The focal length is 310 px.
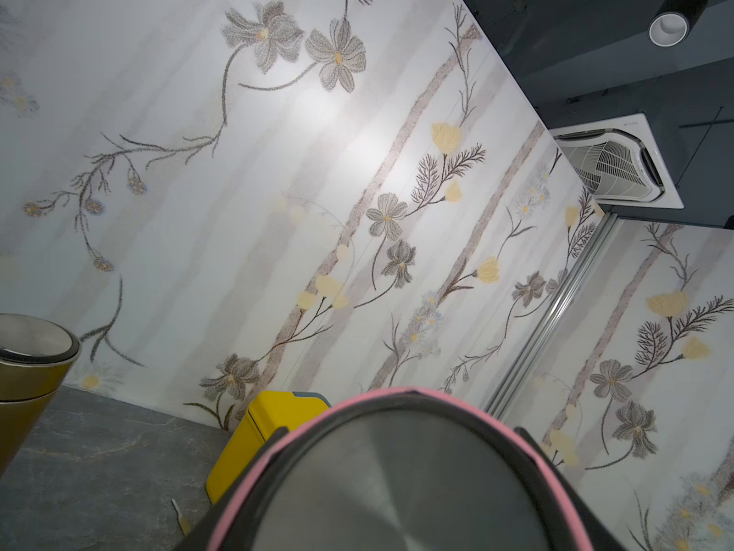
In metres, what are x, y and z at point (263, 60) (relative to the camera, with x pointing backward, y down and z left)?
(-0.524, -0.329, 0.166)

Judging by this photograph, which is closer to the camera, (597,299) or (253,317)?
(253,317)

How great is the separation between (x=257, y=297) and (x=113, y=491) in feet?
0.99

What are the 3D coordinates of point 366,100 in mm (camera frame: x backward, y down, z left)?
(-599, -319, -2)

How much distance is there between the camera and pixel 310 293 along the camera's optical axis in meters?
0.65

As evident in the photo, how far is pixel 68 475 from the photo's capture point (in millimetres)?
401

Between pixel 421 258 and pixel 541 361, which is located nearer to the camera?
pixel 421 258

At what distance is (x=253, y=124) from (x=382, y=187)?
0.26 meters

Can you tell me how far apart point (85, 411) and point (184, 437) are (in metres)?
0.13

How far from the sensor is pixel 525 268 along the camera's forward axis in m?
0.82

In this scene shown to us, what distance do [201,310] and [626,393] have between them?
92.7 centimetres

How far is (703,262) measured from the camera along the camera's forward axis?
64.3cm

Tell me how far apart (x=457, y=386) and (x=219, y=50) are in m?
0.84

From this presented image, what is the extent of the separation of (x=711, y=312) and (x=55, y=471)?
3.738ft

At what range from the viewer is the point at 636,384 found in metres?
0.65

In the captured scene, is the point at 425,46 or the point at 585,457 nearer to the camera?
the point at 425,46

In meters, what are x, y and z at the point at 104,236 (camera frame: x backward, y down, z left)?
(-0.517, -0.055, 0.393)

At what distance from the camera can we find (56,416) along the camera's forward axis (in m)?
0.46

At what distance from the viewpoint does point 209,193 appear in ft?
1.79

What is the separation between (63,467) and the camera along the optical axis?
40.5cm

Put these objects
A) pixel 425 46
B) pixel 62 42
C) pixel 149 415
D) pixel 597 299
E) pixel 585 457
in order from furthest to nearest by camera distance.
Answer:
pixel 597 299 > pixel 585 457 > pixel 425 46 > pixel 149 415 > pixel 62 42

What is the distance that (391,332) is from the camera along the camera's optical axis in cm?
72.9

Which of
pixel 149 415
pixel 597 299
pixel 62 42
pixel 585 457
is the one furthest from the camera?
pixel 597 299
